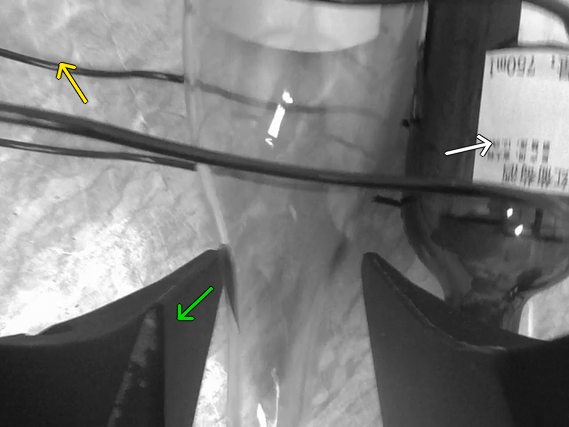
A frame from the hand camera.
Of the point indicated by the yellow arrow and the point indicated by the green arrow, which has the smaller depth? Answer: The point indicated by the green arrow
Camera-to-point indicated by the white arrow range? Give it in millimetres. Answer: 122 millimetres
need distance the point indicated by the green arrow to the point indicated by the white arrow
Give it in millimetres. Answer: 109 millimetres
